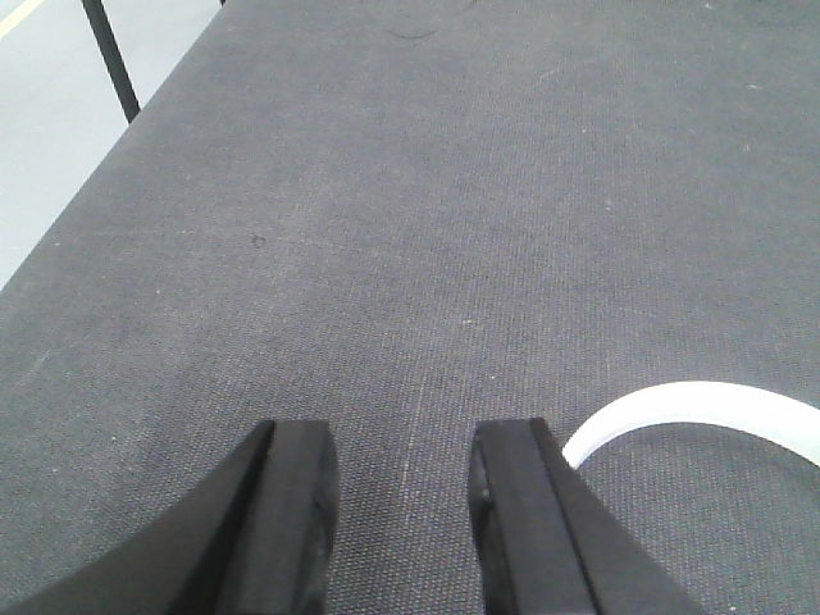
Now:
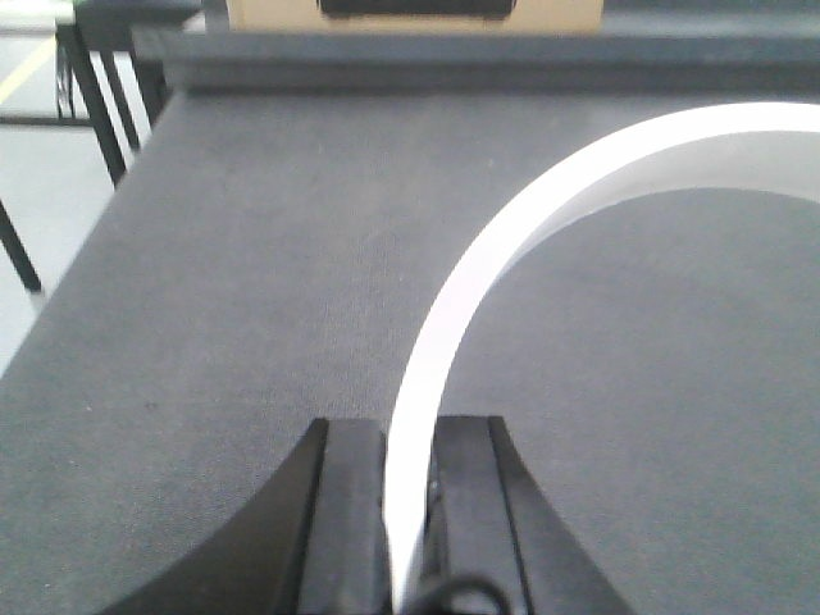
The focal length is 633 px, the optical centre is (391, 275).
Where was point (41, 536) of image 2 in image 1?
[114, 375]
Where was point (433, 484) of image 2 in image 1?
on the gripper
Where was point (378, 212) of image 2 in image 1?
[555, 47]
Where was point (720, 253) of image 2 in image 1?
out of view
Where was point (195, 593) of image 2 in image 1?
on the gripper
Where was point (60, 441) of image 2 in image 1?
[147, 265]
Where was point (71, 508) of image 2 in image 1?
[153, 347]
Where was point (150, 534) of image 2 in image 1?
[247, 397]
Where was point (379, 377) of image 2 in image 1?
[552, 250]
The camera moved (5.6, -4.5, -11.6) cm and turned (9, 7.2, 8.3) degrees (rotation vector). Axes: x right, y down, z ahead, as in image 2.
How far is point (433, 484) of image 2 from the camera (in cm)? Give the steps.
In image 1: it moves with the camera, so can't triangulate
Depth by eye ~ 9.1 cm
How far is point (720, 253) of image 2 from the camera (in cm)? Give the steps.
In image 1: out of view, so can't triangulate
Depth by eye ~ 60.2 cm
